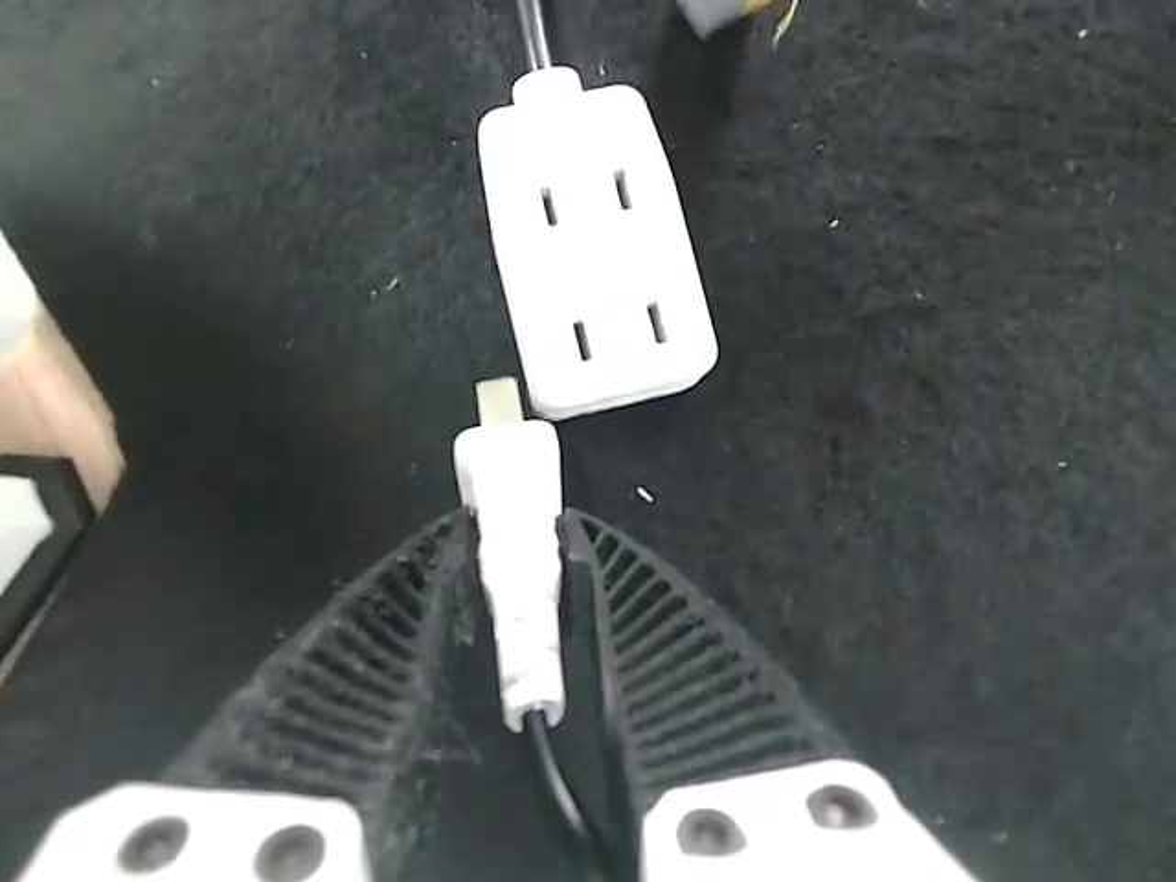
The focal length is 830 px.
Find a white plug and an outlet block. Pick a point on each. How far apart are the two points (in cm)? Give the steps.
White plug: at (506, 469), depth ≈ 13.0 cm
Outlet block: at (592, 258), depth ≈ 13.0 cm
Gap in the image plane ≈ 3.6 cm
Depth gap = 13.0 - 13.0 = 0.0 cm
Total distance = √(gap in the image plane² + depth gap²) = √(3.6² + 0.0²) = 3.6 cm
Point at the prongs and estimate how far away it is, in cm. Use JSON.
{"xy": [493, 394], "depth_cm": 13.6}
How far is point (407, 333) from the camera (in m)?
0.149
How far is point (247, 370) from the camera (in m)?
0.147
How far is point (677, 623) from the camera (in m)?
0.104
